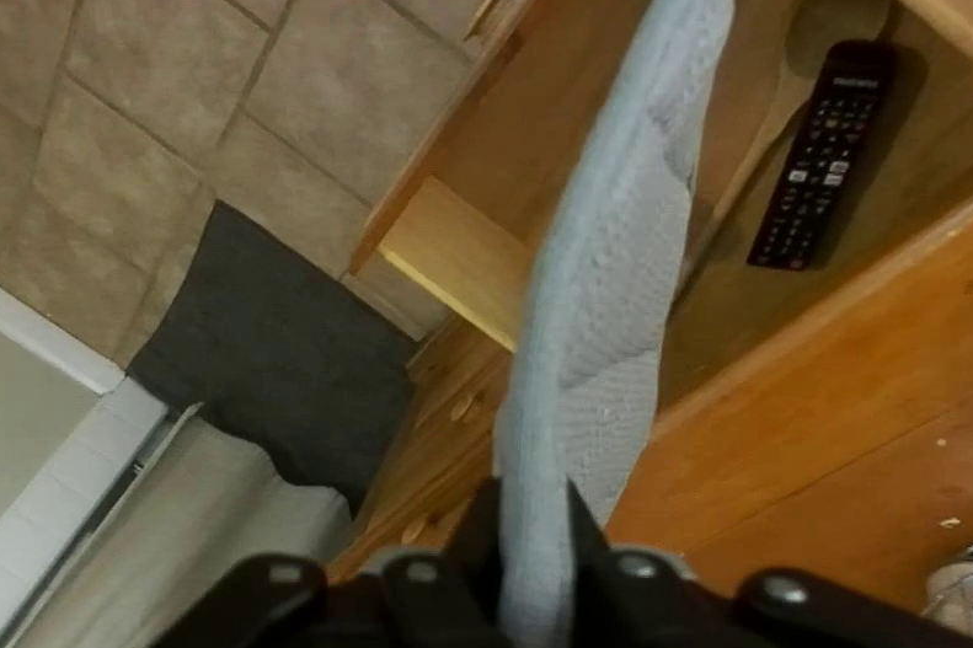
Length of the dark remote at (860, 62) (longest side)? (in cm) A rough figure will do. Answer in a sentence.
I'd put the dark remote at (860, 62) at 16 centimeters.

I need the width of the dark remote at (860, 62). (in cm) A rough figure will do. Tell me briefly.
Looks like 4 centimeters.

